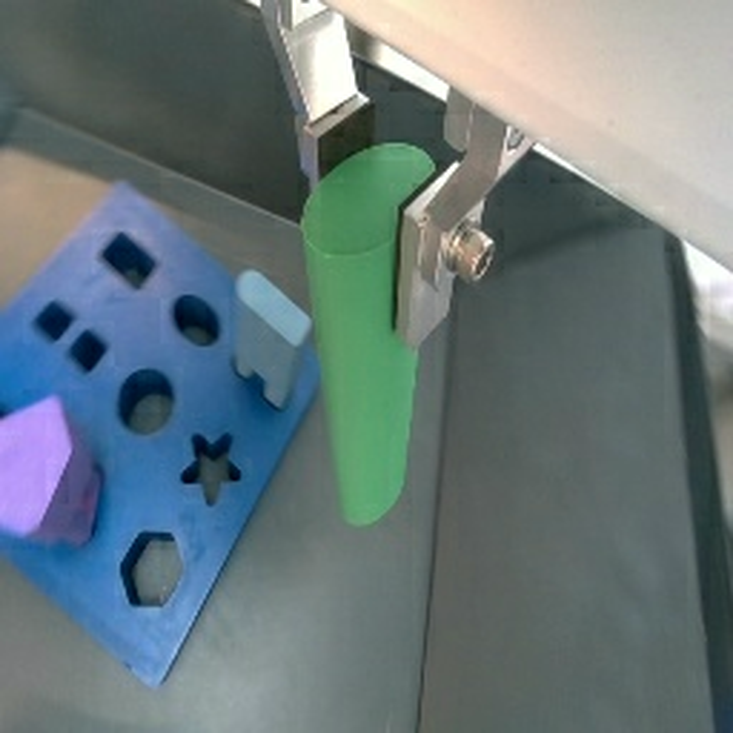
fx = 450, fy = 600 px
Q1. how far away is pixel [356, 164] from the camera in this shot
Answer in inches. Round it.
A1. 5 in.

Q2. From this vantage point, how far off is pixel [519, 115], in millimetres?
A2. 73 mm.

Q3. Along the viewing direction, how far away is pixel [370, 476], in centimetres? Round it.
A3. 20 cm.

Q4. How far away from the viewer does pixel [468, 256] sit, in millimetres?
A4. 112 mm.

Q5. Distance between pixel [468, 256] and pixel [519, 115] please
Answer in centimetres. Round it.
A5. 4 cm.

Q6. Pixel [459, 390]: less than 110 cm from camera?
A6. Yes.

